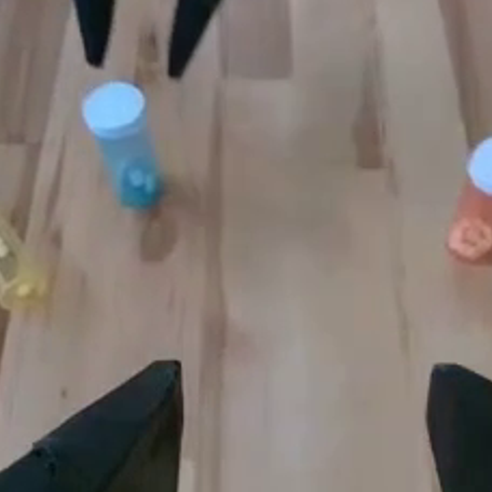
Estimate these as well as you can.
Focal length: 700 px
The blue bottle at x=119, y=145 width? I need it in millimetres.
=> 22
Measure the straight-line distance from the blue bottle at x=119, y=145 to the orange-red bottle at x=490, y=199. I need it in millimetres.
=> 155
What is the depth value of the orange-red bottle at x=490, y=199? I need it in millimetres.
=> 275
